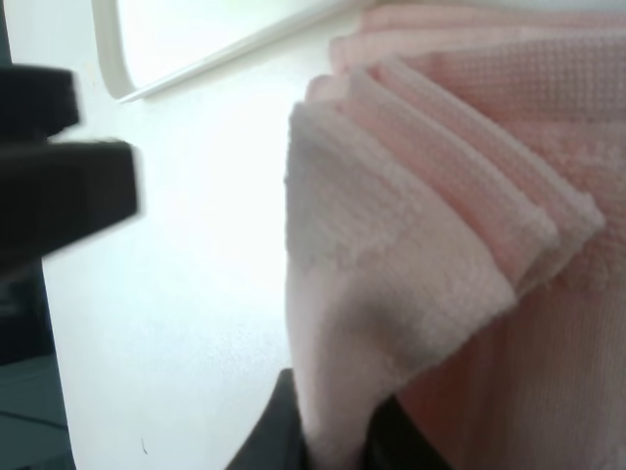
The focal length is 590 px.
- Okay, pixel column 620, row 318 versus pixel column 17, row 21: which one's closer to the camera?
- Pixel column 620, row 318.
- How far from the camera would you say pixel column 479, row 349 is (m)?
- 0.156 meters.
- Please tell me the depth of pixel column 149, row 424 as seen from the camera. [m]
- 0.455 meters.
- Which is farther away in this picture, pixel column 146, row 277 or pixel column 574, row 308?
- Pixel column 146, row 277.
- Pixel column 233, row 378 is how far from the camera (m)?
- 0.307 meters.
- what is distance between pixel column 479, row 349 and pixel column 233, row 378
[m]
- 0.179 meters.
